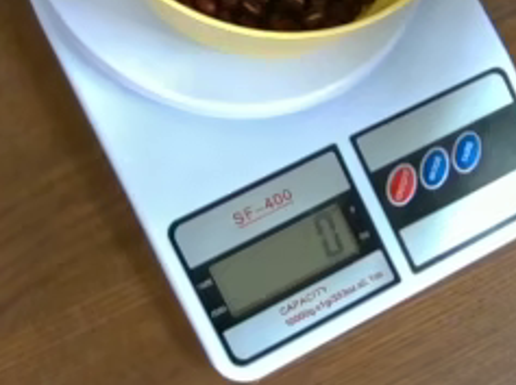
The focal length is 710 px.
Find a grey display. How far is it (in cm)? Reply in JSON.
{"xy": [292, 255], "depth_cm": 25.2}
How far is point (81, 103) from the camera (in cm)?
24.6
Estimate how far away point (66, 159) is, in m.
0.262
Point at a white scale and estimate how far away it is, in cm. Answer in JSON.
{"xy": [316, 207], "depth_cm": 25.4}
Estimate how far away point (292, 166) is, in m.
0.253
